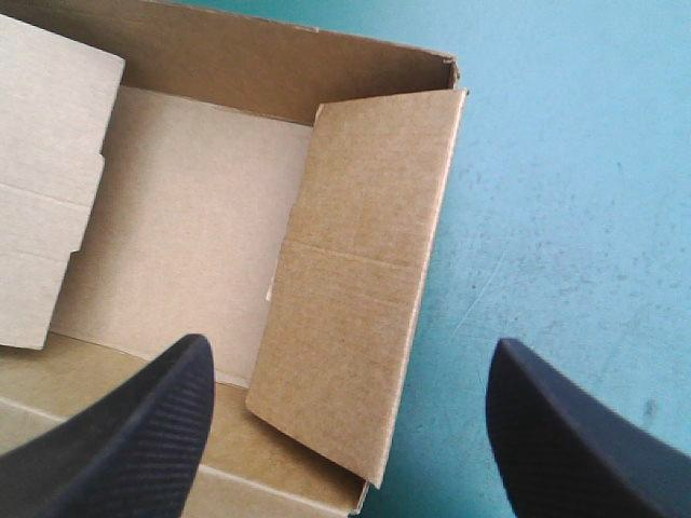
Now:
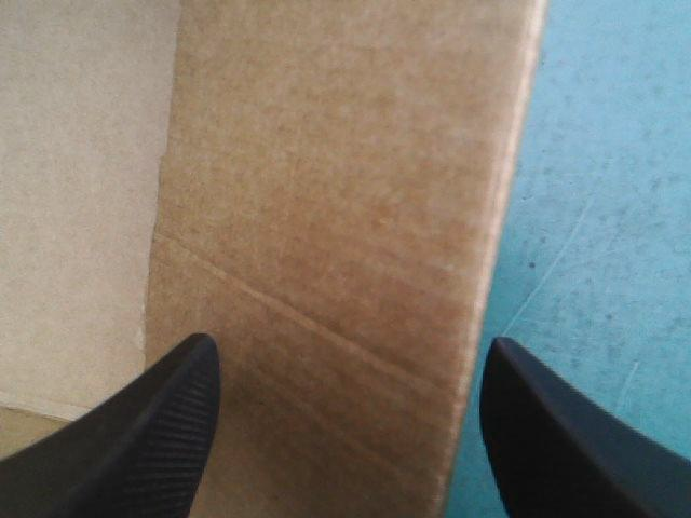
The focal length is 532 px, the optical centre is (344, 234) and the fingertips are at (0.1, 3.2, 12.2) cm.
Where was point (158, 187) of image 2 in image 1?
[288, 220]
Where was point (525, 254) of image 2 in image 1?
[470, 280]
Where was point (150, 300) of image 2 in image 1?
[278, 274]
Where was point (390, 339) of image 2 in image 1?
[399, 255]
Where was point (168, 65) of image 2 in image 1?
[301, 163]
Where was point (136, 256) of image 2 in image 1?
[270, 258]
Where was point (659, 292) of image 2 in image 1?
[543, 305]
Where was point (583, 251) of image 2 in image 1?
[501, 280]
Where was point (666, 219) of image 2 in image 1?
[545, 264]
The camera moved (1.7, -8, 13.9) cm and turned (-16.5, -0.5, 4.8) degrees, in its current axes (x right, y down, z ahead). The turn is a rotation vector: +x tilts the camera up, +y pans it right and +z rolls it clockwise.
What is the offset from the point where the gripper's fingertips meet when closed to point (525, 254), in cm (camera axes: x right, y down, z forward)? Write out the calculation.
Match in image 1: (470, 280)
Lens distortion: small
Corrected for the turn = (470, 280) rotated by (16.5, 0.5, -4.8) degrees = (474, 114)
Shift in y = 114 - 254 = -140 px
Pixels from centre = 114 - 234 = -120 px
Depth = (focal length * move down - pixels from centre * move ahead) / shift = (532 * (-8) - (-120) * 13.9) / (-140) = (-4256 - (-1668)) / (-140) = -2588 / (-140) = 18.5 cm
Right of the camera = (x - centre x) * depth / focal length = (525 - 344) * 18.5 / 532 = 6.3 cm
Down from the camera = (y - centre y) * depth / focal length = (254 - 234) * 18.5 / 532 = 0.7 cm
From the fingertips = (right, down, depth) - fingertips = (6.3, 0.7, 18.5) - (0.1, 3.2, 12.2) = (6.2, -2.5, 6.3) cm
Would closing now pinch that exact spot? no
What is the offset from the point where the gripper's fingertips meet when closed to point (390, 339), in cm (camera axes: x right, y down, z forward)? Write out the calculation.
Match in image 1: (399, 255)
Lens distortion: small
Corrected for the turn = (399, 255) rotated by (16.5, 0.5, -4.8) degrees = (401, 94)
Shift in y = 94 - 339 = -245 px
Pixels from centre = 94 - 234 = -140 px
Depth = (focal length * move down - pixels from centre * move ahead) / shift = (532 * (-8) - (-140) * 13.9) / (-245) = (-4256 - (-1946)) / (-245) = -2310 / (-245) = 9.4 cm
Right of the camera = (x - centre x) * depth / focal length = (390 - 344) * 9.4 / 532 = 0.8 cm
Down from the camera = (y - centre y) * depth / focal length = (339 - 234) * 9.4 / 532 = 1.9 cm
From the fingertips = (right, down, depth) - fingertips = (0.8, 1.9, 9.4) - (0.1, 3.2, 12.2) = (0.7, -1.3, -2.8) cm
Would closing now pinch that exact spot? no
